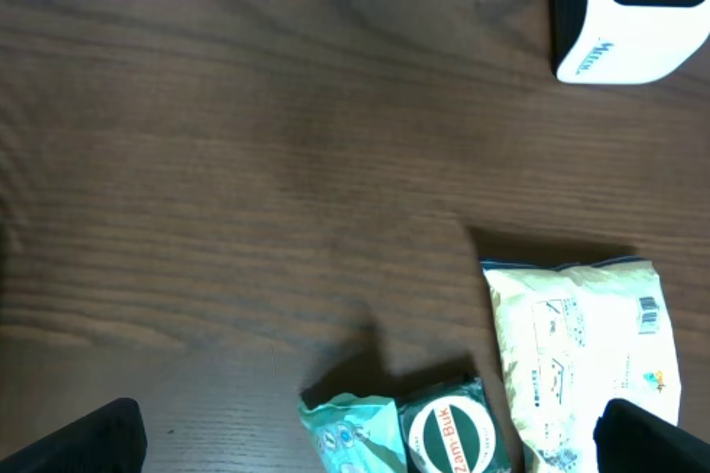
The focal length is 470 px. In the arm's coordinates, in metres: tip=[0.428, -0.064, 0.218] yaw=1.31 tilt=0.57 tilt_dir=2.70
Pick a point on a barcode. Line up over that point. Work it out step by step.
Barcode: pixel (647, 303)
Going straight down, the gripper lands at: (326, 346)
Error right in the picture ≈ 0.200 m
Error up in the picture ≈ 0.031 m
Picture right, in the arm's axes = (cos(yaw), sin(yaw)) = (cos(1.31), sin(1.31)) = (0.258, 0.966)
Picture up, in the arm's axes = (-sin(yaw), cos(yaw)) = (-0.966, 0.258)
Move = error right * picture right + error up * picture up = 0.200 * (0.258, 0.966) + 0.031 * (-0.966, 0.258) = (0.022, 0.201) m
Goal = tip + move = (0.428, -0.064) + (0.022, 0.201) = (0.450, 0.137) m
Distance to move = sqrt(0.022^2 + 0.201^2) = 0.202 m
Already lined up (within 0.02 m)? 0.202 >= 0.02, so no
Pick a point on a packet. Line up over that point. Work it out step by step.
Packet: pixel (583, 324)
Going straight down, the gripper lands at: (326, 346)
Error right in the picture ≈ 0.149 m
Error up in the picture ≈ 0.017 m
Picture right, in the arm's axes = (cos(yaw), sin(yaw)) = (cos(1.31), sin(1.31)) = (0.258, 0.966)
Picture up, in the arm's axes = (-sin(yaw), cos(yaw)) = (-0.966, 0.258)
Move = error right * picture right + error up * picture up = 0.149 * (0.258, 0.966) + 0.017 * (-0.966, 0.258) = (0.022, 0.148) m
Goal = tip + move = (0.428, -0.064) + (0.022, 0.148) = (0.450, 0.084) m
Distance to move = sqrt(0.022^2 + 0.148^2) = 0.150 m
Already lined up (within 0.02 m)? 0.150 >= 0.02, so no
